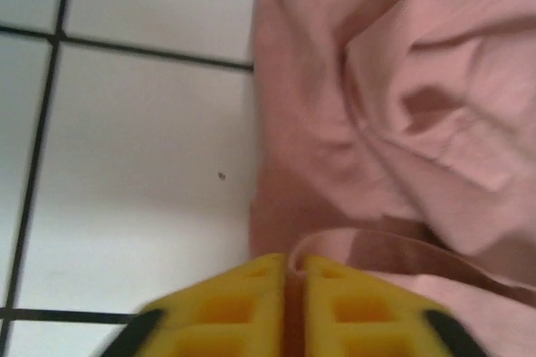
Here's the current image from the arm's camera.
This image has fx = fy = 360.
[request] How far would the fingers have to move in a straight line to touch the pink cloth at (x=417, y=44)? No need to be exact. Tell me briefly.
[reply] 103 mm in a straight line.
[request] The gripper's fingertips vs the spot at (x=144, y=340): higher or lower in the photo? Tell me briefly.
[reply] The gripper's fingertips are higher in the photo.
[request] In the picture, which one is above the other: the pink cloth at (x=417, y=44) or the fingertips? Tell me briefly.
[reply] The pink cloth at (x=417, y=44) appears above the fingertips in the picture.
